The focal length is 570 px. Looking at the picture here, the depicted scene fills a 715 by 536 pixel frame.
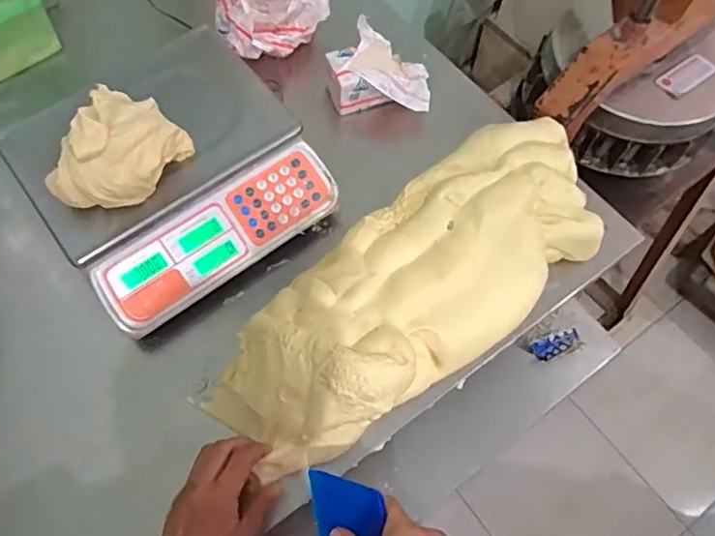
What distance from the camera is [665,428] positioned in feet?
5.092

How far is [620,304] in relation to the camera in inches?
63.02

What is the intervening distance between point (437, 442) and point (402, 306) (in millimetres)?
363

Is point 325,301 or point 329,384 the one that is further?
point 325,301

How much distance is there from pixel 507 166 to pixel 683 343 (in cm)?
110.5

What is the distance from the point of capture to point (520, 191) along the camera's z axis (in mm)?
742

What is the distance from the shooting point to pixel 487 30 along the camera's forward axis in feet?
6.165

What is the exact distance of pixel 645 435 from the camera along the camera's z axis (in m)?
1.558

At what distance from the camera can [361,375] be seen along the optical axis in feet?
1.945

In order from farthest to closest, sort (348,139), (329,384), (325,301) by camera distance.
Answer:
(348,139) > (325,301) > (329,384)

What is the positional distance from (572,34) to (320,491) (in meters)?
0.809

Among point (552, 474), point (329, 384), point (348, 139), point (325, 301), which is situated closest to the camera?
point (329, 384)

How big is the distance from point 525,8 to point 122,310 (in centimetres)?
154.7

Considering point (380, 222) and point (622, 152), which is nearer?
point (380, 222)

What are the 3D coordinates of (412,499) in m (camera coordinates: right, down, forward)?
(0.088, 0.375, 0.927)

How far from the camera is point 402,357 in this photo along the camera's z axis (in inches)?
24.30

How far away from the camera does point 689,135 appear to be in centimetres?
88.9

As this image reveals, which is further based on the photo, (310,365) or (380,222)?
(380,222)

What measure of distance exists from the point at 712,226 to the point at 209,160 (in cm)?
145.4

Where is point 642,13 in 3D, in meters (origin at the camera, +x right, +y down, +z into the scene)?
(0.373, -0.335, 0.771)

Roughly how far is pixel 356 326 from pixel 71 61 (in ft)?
2.107

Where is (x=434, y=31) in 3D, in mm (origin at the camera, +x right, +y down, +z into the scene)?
(234, -721, 1750)

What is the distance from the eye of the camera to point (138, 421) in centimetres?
68.8
